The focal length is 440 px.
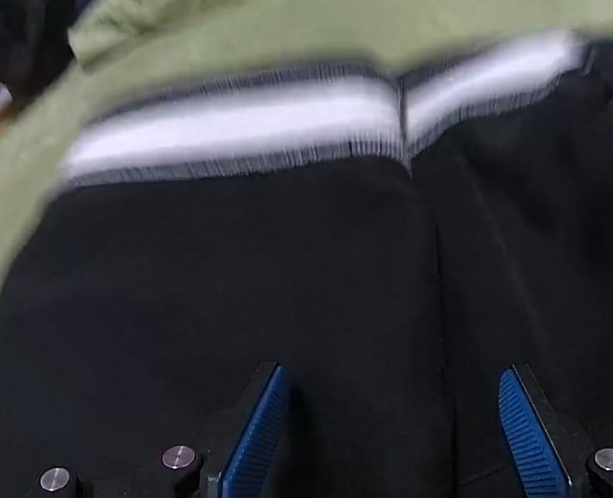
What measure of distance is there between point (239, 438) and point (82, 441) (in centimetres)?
9.1

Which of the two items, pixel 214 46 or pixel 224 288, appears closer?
pixel 224 288

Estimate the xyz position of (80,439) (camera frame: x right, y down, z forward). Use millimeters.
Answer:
(-83, 65, 132)

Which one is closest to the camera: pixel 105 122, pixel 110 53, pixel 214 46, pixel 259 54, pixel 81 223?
pixel 81 223

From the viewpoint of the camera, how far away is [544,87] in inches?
6.71

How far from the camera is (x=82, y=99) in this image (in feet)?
2.110

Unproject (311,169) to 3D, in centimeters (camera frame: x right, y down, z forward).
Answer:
(0.2, -3.3, 18.2)

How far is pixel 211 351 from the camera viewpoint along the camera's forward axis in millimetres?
137

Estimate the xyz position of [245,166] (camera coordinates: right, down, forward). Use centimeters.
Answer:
(-2.8, -3.7, 19.5)

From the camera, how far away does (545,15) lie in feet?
1.006

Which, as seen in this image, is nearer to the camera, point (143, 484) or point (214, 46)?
point (143, 484)

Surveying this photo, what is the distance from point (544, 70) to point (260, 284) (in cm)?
16.0

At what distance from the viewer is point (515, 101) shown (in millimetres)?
177

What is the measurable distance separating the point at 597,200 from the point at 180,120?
205mm

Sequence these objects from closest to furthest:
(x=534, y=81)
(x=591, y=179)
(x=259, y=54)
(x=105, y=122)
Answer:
(x=591, y=179), (x=534, y=81), (x=105, y=122), (x=259, y=54)

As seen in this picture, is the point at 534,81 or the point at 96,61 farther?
the point at 96,61

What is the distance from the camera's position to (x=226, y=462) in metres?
0.072

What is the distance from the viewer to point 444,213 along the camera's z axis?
0.565 feet

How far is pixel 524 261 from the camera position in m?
0.146

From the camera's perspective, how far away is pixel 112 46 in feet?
2.454

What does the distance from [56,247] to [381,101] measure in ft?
0.574

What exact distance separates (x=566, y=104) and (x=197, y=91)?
194 mm

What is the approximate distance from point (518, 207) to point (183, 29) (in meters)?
0.683
